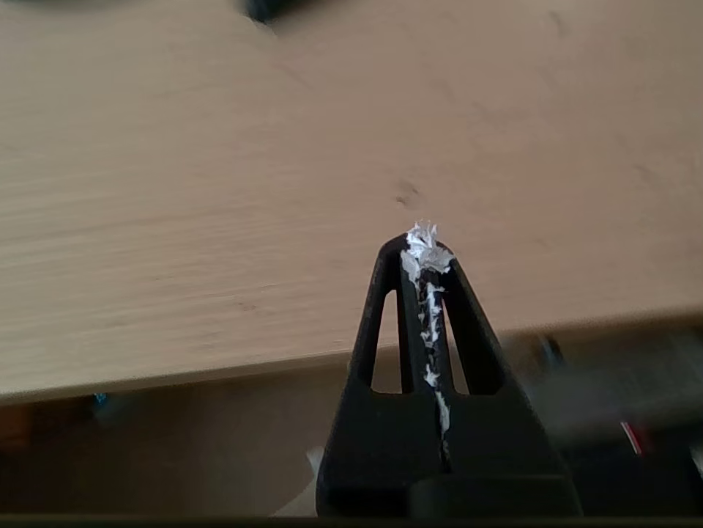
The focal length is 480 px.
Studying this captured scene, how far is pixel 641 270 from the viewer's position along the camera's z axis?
0.680 ft

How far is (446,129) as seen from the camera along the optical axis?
0.793ft

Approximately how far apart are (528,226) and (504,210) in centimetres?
1.4

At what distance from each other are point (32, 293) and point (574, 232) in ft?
0.87

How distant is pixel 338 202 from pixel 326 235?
0.02m

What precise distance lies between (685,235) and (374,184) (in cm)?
14.6

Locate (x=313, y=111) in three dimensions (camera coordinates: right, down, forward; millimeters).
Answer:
(-20, -81, 255)

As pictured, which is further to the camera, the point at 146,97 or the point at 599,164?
the point at 146,97

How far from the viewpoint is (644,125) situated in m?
0.23

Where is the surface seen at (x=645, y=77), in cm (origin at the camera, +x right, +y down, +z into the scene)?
(15.2, -9.6, 23.7)

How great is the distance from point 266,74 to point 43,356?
18.3 cm

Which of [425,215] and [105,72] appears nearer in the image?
[425,215]

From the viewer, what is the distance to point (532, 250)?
217mm

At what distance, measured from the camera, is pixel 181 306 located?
0.23 metres

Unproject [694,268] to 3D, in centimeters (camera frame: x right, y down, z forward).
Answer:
(15.4, 0.2, 20.4)

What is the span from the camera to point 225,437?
95.2cm

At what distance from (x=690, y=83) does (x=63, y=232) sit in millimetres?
330

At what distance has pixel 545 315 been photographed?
0.680 feet

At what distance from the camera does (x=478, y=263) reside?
0.716 feet

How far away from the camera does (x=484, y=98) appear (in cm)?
24.5
